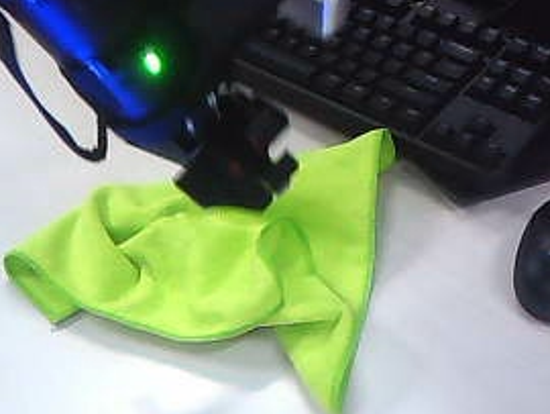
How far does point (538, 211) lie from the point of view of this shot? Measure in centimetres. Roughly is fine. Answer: It's 65 centimetres away.
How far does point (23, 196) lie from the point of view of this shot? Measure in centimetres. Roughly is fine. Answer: It's 68 centimetres away.
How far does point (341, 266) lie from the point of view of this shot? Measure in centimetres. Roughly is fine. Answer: It's 62 centimetres away.
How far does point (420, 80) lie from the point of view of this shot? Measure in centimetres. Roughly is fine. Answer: It's 72 centimetres away.
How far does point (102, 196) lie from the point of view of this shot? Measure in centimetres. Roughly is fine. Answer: It's 65 centimetres away.
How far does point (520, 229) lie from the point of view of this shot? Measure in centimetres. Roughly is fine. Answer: It's 67 centimetres away.
